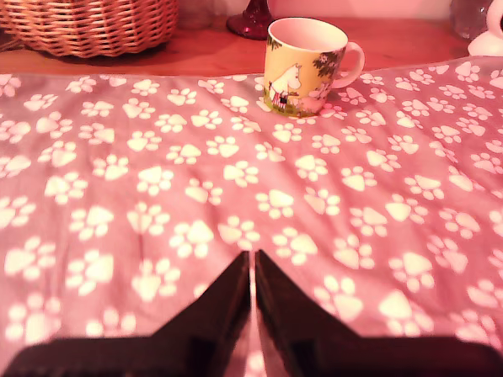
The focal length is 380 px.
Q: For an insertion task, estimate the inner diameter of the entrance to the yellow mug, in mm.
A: 76mm
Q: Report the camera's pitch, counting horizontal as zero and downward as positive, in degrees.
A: 44 deg
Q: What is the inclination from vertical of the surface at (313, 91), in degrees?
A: 6 deg
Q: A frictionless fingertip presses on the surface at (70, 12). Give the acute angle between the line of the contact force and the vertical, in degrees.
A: 87 deg
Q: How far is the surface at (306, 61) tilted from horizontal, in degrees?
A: 86 deg
